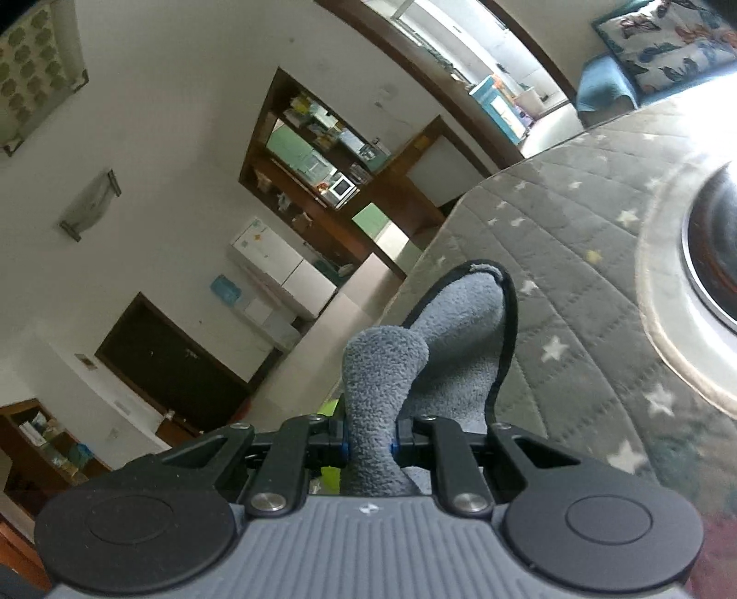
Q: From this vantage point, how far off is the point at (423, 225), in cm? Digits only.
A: 329.6
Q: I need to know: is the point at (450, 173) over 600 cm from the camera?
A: No
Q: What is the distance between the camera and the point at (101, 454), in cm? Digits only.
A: 268.3
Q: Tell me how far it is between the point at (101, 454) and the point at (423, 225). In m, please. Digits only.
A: 4.263
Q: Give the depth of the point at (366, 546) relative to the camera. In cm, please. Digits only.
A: 4.6
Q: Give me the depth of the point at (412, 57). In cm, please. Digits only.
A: 187.5
